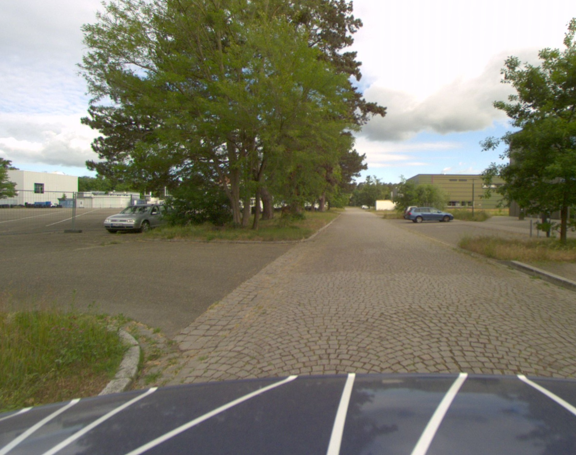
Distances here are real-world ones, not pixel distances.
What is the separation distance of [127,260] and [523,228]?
2233 cm

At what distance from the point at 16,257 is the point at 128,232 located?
5898 millimetres

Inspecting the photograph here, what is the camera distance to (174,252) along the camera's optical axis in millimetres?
11992

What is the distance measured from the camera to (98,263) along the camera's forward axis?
10.3 metres

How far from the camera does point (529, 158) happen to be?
874cm

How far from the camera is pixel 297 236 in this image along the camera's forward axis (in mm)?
15553

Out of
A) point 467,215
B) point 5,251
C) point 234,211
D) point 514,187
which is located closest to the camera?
point 514,187

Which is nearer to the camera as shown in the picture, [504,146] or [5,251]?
[504,146]

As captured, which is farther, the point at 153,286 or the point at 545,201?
the point at 545,201

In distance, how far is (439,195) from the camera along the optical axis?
71647 mm

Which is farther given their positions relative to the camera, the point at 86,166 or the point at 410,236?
the point at 86,166

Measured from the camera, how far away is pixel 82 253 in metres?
12.8

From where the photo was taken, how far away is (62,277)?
842 centimetres

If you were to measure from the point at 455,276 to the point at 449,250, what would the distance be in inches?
201

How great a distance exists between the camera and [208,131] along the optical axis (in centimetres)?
1327

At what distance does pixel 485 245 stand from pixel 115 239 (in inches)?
615

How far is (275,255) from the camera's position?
1114 centimetres

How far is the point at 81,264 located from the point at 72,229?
13.9 m

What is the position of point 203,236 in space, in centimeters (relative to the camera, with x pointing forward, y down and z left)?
(1480, 35, 331)

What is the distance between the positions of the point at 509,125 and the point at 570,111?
2334 mm

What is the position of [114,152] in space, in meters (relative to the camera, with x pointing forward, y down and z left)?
(21.13, -4.36, 9.59)

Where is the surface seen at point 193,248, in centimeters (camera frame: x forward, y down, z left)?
(1336, 74, 333)

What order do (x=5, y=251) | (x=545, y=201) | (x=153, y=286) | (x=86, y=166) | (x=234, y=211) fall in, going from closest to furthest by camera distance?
(x=153, y=286), (x=545, y=201), (x=5, y=251), (x=234, y=211), (x=86, y=166)
